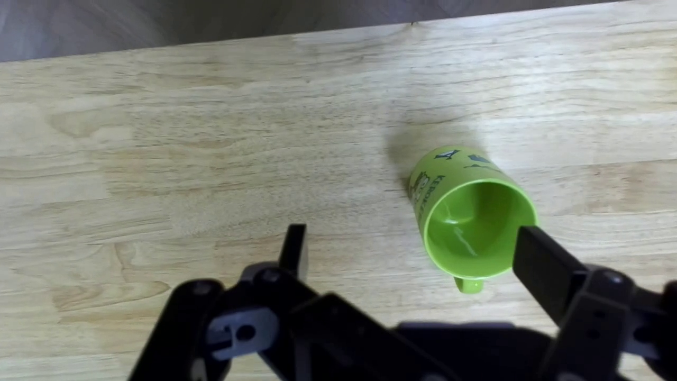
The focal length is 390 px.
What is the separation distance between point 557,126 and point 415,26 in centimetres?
15.8

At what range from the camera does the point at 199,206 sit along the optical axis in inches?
15.61

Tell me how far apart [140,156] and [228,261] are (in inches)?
5.46

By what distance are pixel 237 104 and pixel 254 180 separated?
75mm

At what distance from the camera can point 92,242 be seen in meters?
0.418

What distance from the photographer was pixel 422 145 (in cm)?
36.3

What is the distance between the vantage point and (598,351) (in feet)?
0.258

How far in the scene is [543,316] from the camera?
16.89 inches

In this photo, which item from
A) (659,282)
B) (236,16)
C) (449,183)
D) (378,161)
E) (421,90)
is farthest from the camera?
(236,16)

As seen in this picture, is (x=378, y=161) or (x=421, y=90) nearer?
(x=421, y=90)

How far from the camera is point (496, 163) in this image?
0.367 meters

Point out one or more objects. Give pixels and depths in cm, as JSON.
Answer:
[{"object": "mug", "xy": [449, 182], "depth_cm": 28.5}, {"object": "handle", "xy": [468, 286], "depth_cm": 33.0}]

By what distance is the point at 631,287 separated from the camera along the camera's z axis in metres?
0.111

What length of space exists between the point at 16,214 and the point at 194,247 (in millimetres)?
188

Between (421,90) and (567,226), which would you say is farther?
(567,226)

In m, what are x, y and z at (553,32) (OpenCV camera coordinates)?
(0.177, -0.133, 0.323)

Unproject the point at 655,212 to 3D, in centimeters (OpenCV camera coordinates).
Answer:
(30.7, 2.0, 37.9)

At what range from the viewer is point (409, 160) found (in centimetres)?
36.9
